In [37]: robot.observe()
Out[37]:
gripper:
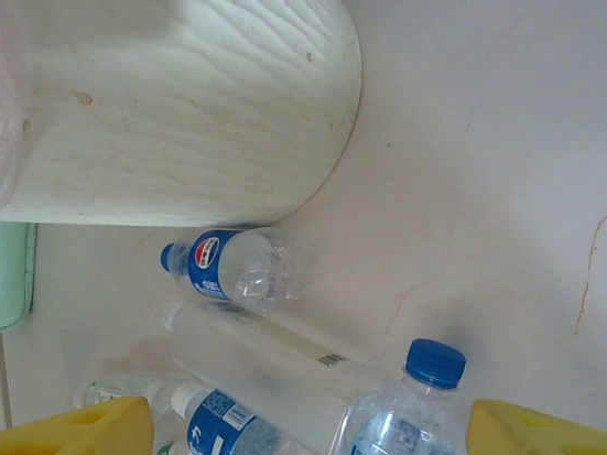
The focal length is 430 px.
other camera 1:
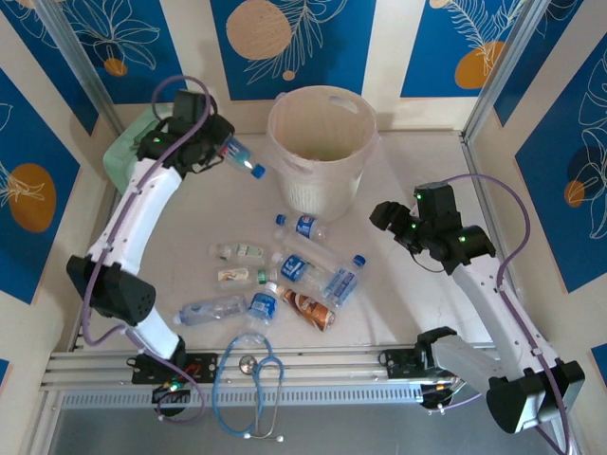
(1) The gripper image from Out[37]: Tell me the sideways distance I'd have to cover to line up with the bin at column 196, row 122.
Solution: It's 2.2 inches left.
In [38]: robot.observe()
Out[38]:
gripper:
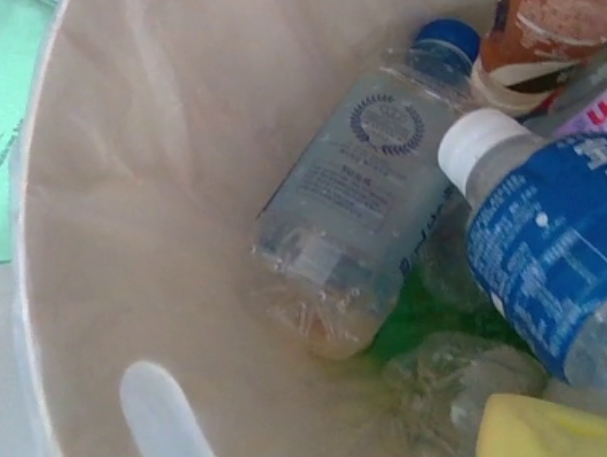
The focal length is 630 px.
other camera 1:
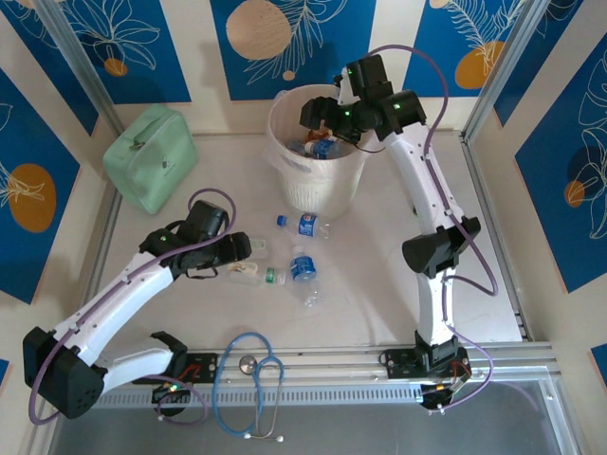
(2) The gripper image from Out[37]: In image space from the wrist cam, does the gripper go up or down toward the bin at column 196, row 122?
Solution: The gripper should go up.
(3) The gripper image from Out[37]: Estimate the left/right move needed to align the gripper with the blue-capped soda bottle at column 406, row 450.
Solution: 2.2 inches right.
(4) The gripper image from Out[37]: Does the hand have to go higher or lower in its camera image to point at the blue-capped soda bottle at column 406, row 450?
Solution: Move down in the image.
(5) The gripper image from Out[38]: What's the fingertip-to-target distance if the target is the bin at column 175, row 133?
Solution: Roughly 5.9 inches.
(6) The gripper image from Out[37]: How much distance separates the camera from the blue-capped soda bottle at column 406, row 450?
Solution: 9.6 inches from the camera.
